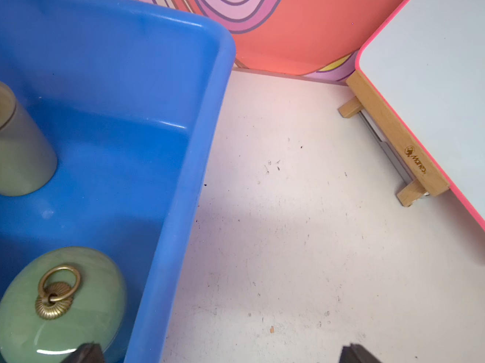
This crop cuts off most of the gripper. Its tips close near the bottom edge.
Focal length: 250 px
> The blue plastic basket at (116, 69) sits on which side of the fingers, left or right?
Left
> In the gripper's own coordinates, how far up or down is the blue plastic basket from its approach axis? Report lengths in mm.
105 millimetres up
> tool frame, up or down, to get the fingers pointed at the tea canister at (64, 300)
Down
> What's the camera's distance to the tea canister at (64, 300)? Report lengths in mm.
About 160 millimetres
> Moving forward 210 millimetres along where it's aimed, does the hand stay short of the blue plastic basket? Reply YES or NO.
YES
